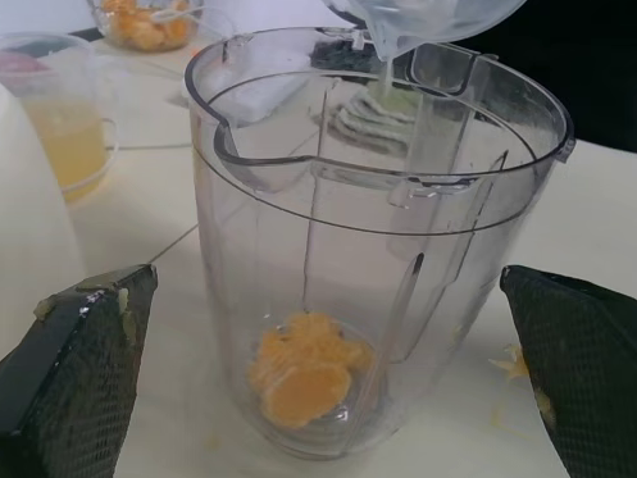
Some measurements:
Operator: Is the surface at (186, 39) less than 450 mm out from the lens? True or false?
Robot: false
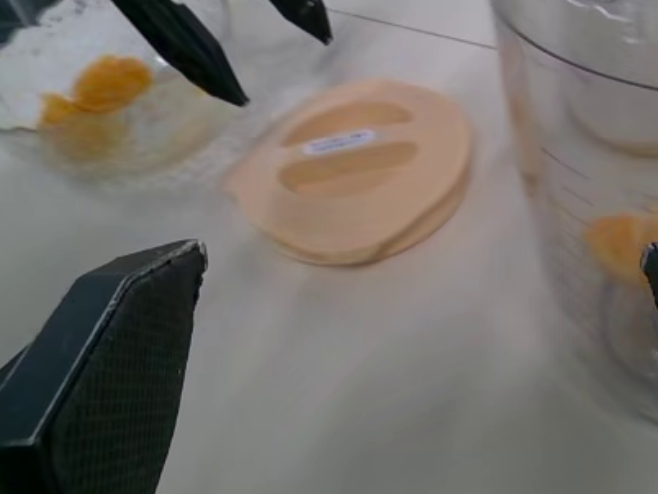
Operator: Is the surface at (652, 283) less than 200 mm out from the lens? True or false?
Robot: true
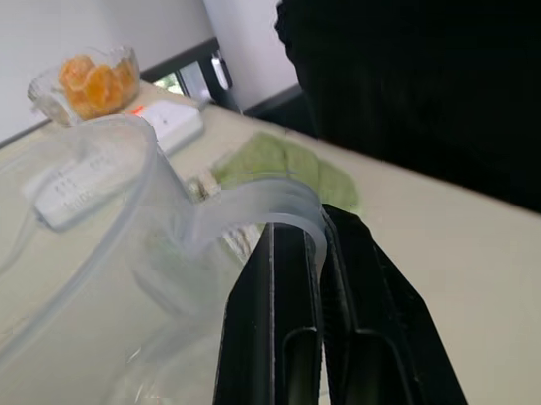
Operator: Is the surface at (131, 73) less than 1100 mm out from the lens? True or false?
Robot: true
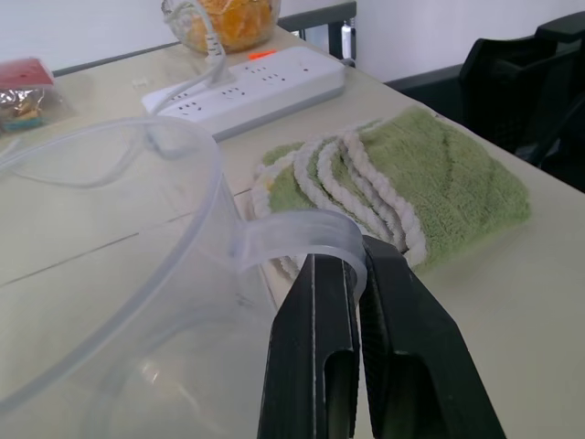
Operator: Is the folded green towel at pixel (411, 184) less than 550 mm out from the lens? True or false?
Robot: true
